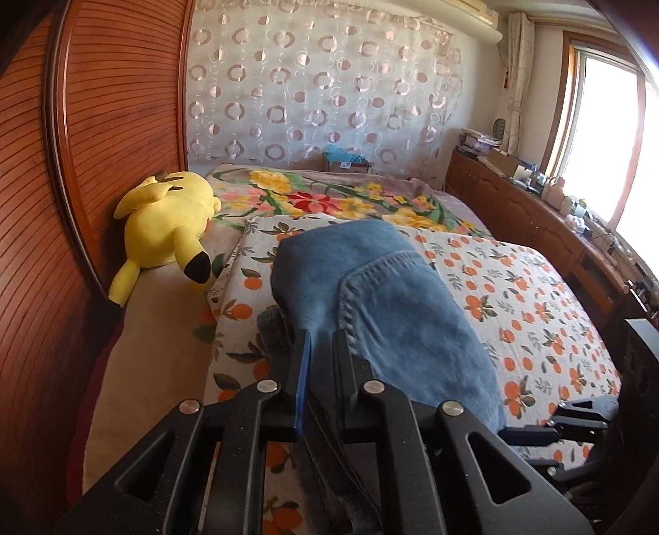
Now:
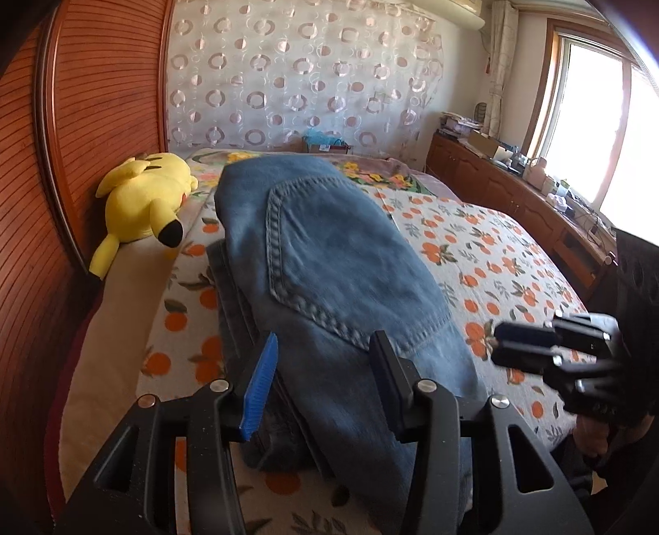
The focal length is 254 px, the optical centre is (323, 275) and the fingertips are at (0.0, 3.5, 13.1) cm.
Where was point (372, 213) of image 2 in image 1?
[440, 297]
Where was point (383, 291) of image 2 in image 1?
[452, 392]
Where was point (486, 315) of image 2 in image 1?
[522, 372]
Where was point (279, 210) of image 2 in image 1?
[352, 308]
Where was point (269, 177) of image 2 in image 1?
[338, 263]
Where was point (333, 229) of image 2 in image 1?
[405, 324]
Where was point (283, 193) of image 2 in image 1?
[355, 285]
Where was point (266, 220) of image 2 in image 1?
[339, 322]
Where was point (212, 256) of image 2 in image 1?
[265, 330]
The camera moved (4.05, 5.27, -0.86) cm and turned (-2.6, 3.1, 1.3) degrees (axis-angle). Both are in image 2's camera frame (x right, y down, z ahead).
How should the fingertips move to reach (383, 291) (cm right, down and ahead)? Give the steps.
In image 1: (452, 392)
Lens distortion: too large to triangulate
Depth ≈ 14.6 cm
Right of the camera = (x - centre x) × depth / focal length = (383 - 323) × 14.6 / 254 = 3.4 cm
Down from the camera = (y - centre y) × depth / focal length = (291 - 275) × 14.6 / 254 = 0.9 cm
From the fingertips = (right, down, depth) - fingertips = (3.4, 0.9, 14.6) - (0.0, 3.5, 13.1) = (3.4, -2.6, 1.5) cm
Between the fingers? no
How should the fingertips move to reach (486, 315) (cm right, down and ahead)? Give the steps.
In image 1: (522, 372)
Lens distortion: too large to triangulate
Depth ≈ 23.6 cm
Right of the camera ≈ 18.0 cm
Down from the camera ≈ 4.4 cm
From the fingertips = (right, down, depth) - fingertips = (18.0, 4.4, 23.6) - (0.0, 3.5, 13.1) = (18.0, 0.9, 10.5) cm
Between the fingers? no
